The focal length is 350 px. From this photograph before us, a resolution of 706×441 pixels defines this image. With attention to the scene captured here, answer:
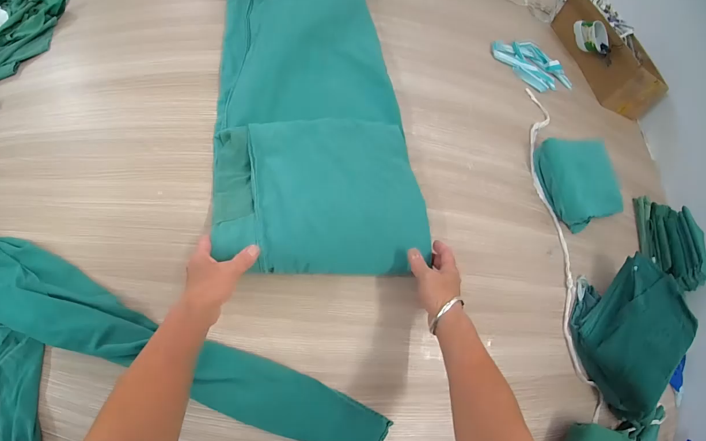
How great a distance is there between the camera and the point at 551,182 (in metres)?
0.630

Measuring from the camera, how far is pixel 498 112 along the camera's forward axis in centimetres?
71.1

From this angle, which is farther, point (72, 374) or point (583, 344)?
point (583, 344)

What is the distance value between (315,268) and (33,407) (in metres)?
0.494

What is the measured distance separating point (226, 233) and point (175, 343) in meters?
0.193

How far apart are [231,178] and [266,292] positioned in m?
0.177

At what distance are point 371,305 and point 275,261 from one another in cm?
15.8

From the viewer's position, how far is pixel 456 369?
1.162 feet

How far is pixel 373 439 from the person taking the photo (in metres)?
0.433

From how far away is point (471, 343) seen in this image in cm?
36.7

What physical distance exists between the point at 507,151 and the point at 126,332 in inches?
29.41

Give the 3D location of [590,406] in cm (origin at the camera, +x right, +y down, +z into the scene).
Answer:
(51.9, 33.5, 53.3)

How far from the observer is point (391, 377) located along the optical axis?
48.4 centimetres

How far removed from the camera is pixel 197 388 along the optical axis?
407mm

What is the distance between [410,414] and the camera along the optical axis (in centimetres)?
46.9

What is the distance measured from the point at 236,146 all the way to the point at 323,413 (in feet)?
1.354

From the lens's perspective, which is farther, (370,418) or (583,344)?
(583,344)

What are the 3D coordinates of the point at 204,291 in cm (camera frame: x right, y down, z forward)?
(-15.5, 7.3, 34.2)

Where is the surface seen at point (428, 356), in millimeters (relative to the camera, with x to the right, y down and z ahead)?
(124, 201, 509)

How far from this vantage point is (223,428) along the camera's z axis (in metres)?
0.388
